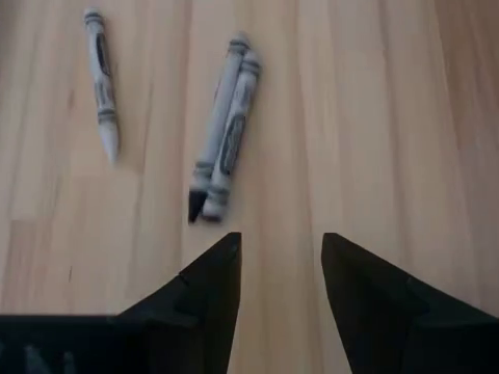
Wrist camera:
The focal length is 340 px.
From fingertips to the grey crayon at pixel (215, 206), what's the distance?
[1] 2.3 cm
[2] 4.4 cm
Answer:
2
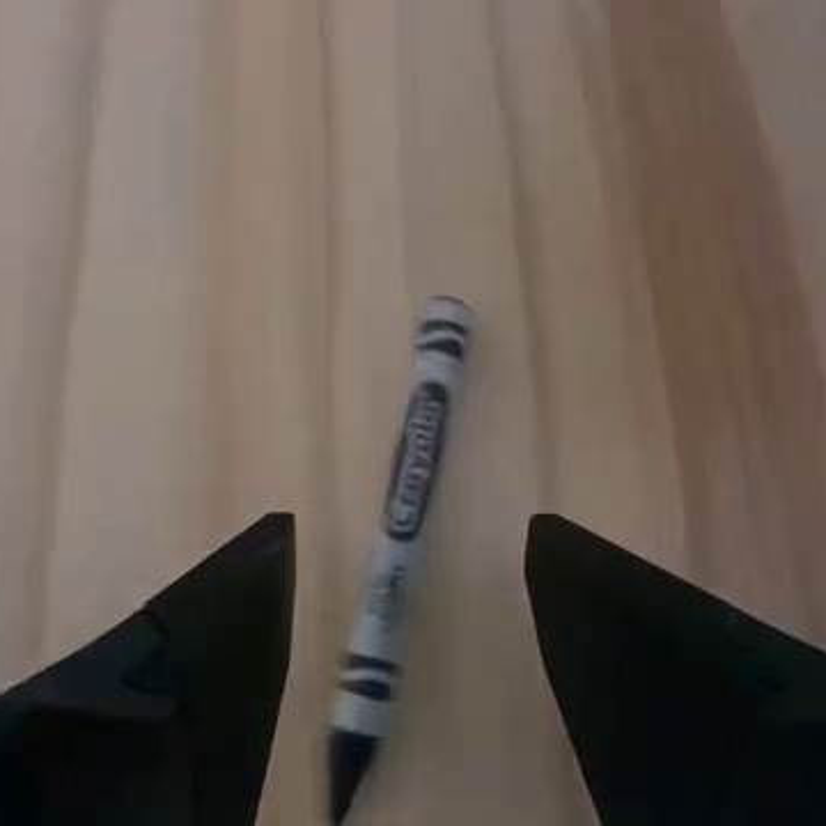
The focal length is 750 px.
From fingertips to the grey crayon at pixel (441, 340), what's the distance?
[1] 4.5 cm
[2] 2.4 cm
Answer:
1
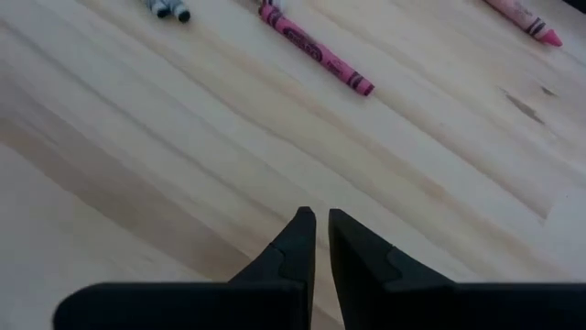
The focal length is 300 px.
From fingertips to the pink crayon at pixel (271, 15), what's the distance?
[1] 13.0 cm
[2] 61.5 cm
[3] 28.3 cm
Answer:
1
